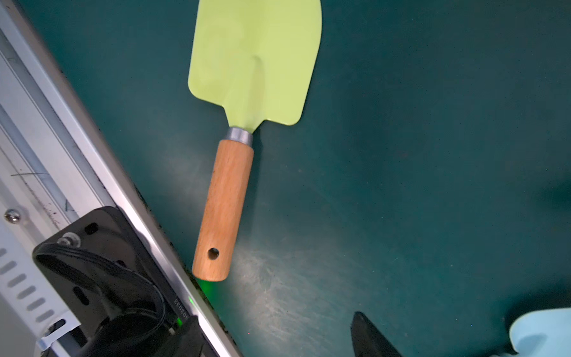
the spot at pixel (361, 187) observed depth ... 16 cm
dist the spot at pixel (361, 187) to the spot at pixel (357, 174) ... 1 cm
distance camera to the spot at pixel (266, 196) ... 16 cm
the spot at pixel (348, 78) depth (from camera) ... 15 cm
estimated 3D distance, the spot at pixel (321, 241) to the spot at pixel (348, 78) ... 11 cm
